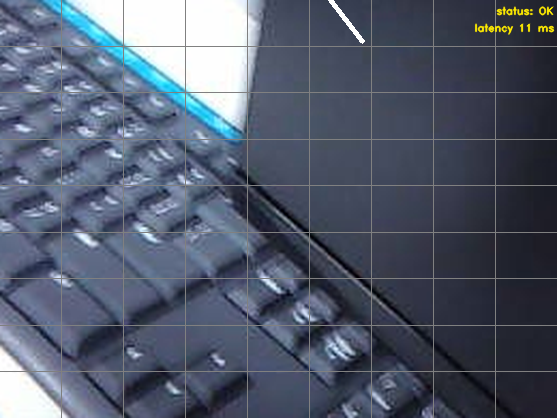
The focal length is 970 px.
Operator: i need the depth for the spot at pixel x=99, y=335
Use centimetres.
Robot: 33.8 cm.
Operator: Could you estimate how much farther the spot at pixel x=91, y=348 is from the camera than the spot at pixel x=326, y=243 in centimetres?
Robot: 5.5 cm.
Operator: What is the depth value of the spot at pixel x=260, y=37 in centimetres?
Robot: 26.6 cm.
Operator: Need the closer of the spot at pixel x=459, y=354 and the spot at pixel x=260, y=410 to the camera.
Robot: The spot at pixel x=459, y=354.
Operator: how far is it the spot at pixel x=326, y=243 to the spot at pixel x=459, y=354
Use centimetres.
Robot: 5.2 cm.
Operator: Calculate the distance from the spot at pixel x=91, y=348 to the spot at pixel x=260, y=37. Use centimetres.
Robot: 12.7 cm.
